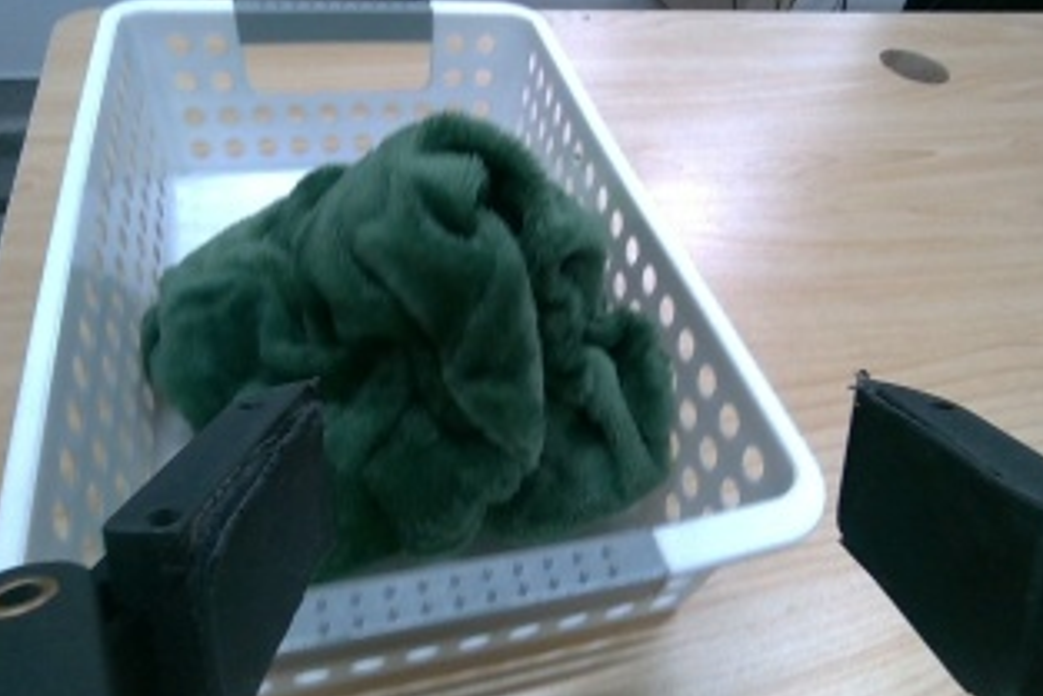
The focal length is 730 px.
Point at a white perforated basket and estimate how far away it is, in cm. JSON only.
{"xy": [198, 144], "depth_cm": 31.6}
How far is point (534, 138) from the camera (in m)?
0.317
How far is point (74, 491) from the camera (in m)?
0.169
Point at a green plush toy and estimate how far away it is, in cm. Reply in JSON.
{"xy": [404, 288], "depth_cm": 17.3}
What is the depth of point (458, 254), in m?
0.172
